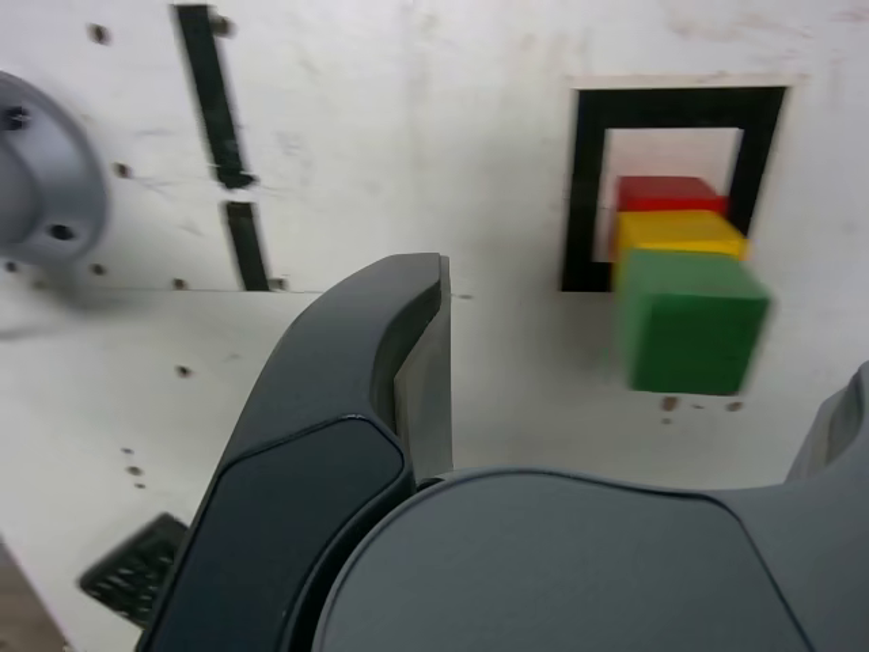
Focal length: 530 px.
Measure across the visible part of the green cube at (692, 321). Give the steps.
Real size ≈ 5.2 cm
Edges: (688, 392), (696, 252)
Apparent size = √((696 - 688)² + (392 - 252)²) = 140 px
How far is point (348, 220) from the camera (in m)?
0.291
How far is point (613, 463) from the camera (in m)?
0.358
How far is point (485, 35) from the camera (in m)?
0.241
